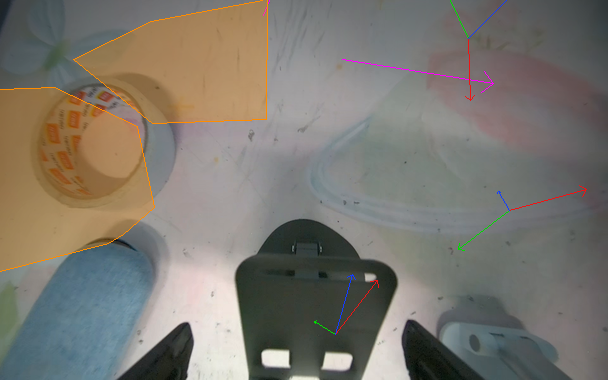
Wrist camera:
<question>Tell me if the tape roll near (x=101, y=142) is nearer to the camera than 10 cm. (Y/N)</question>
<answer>N.</answer>
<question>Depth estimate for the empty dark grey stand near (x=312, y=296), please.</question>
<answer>That's 7.8 cm.</answer>
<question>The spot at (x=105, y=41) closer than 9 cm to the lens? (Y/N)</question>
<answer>N.</answer>
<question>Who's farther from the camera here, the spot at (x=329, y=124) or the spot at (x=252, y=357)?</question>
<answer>It's the spot at (x=329, y=124).</answer>
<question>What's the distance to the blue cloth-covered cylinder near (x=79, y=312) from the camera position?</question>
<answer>13.2 cm from the camera.</answer>
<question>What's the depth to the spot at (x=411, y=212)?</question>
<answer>The depth is 16.4 cm.</answer>
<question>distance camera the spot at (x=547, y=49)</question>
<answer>The depth is 17.5 cm.</answer>
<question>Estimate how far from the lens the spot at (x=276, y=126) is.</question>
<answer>Approximately 17.5 cm.</answer>
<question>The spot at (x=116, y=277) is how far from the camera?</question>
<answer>13.8 cm from the camera.</answer>
